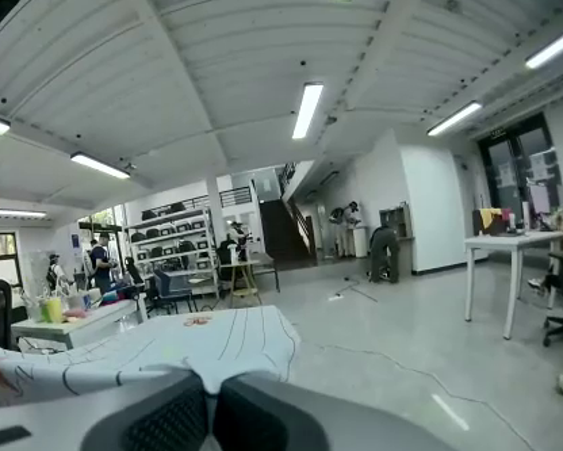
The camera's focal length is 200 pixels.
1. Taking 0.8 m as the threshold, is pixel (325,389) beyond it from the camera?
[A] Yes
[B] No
[A] Yes
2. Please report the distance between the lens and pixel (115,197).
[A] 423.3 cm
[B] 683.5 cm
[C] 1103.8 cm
[A] 423.3 cm
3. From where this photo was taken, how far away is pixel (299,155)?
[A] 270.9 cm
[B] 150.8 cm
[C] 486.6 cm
[C] 486.6 cm
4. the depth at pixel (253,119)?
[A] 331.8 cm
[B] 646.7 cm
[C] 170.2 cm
[A] 331.8 cm
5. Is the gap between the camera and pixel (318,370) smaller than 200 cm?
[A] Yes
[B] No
[A] Yes
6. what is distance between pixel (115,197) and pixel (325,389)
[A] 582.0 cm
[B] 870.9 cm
[A] 582.0 cm
